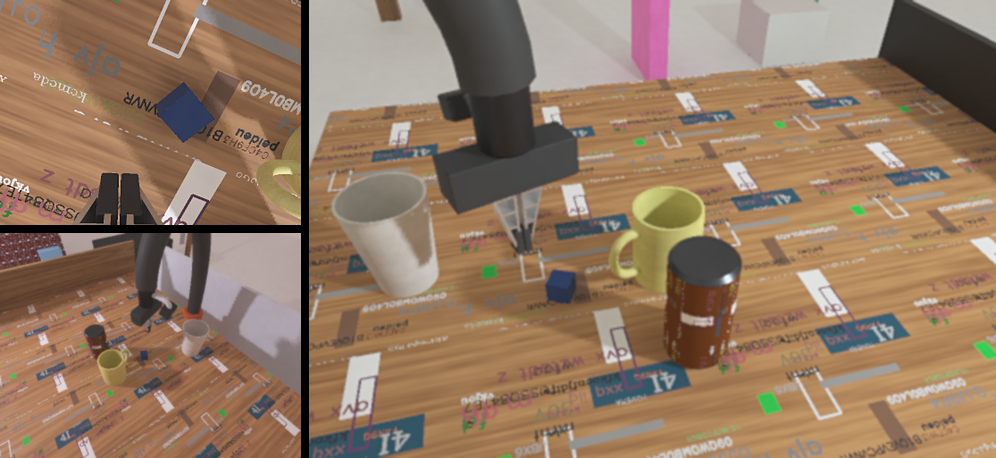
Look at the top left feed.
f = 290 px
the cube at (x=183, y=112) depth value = 19 centimetres.
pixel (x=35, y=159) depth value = 22 centimetres.
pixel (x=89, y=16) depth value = 19 centimetres.
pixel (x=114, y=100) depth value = 21 centimetres.
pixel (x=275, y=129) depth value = 22 centimetres.
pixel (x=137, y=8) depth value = 19 centimetres.
